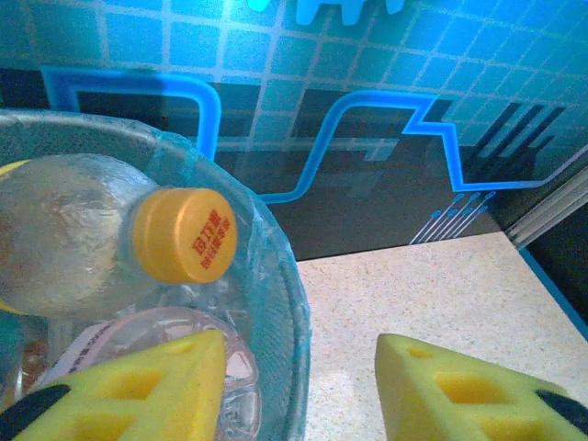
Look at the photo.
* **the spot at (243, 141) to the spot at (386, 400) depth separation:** 24.4 cm
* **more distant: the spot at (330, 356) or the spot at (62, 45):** The spot at (330, 356)
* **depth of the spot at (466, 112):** 39.6 cm
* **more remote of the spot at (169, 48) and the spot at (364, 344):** The spot at (364, 344)
